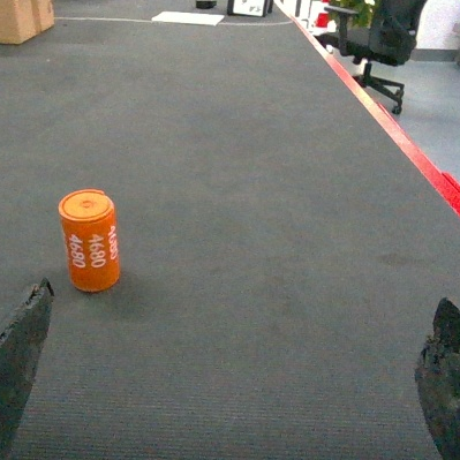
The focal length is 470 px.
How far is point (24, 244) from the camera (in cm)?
46.6
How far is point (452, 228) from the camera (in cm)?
51.1
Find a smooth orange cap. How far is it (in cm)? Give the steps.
Position in the image: (87, 205)
Opposite edges: (59, 205), (112, 205)
Span in the image = 112 − 59 = 53 px
Actual span ≈ 4.4 cm
Depth = focal length × actual span / span in the image = 470 × 4.4 / 53 = 39.0 cm
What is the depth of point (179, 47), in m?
1.17
